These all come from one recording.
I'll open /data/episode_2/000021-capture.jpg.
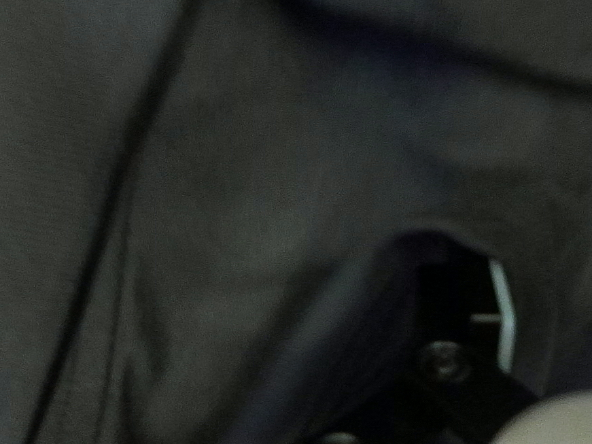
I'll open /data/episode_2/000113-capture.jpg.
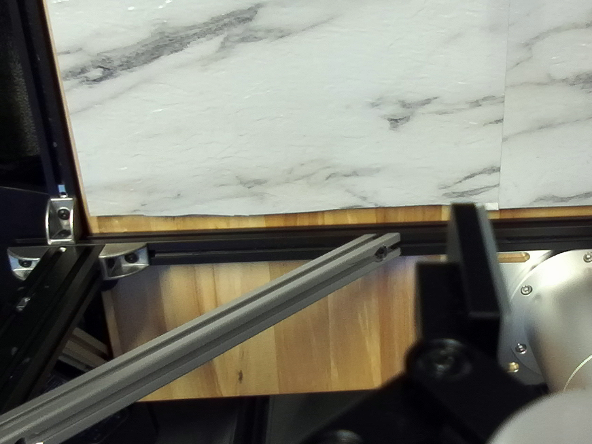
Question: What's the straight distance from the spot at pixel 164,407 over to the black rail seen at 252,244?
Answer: 0.638 m.

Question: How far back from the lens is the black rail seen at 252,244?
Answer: 0.550 m.

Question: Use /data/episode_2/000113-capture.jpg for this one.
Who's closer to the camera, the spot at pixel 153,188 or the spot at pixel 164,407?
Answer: The spot at pixel 153,188.

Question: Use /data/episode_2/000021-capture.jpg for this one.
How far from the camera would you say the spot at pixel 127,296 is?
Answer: 0.164 m.

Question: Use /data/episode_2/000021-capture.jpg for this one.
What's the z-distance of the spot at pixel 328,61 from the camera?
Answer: 0.156 m.

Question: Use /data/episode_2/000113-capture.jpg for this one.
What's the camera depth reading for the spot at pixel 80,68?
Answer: 0.507 m.

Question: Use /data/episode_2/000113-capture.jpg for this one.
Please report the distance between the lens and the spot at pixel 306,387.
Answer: 0.617 m.

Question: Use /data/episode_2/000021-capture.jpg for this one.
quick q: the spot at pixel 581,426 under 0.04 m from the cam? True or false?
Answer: False.

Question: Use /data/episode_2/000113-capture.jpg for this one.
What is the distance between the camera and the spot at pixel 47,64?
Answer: 0.507 m.

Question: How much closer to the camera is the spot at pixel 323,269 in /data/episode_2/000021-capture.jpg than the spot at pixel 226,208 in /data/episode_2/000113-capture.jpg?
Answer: 0.377 m.

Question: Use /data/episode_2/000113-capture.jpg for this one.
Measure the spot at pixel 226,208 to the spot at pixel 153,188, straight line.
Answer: 0.054 m.

